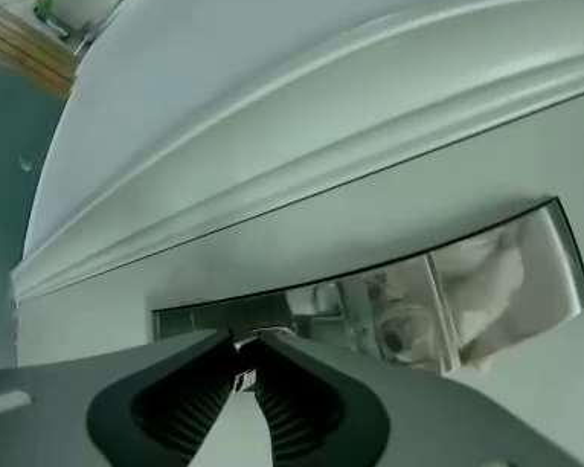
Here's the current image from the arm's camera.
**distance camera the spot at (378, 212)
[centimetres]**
14.3

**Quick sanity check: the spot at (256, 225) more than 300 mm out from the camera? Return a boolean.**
false

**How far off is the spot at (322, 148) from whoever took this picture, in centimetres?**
16.1

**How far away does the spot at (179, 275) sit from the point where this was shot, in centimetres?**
19.0

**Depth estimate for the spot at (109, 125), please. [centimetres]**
32.0

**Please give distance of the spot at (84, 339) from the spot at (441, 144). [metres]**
0.452

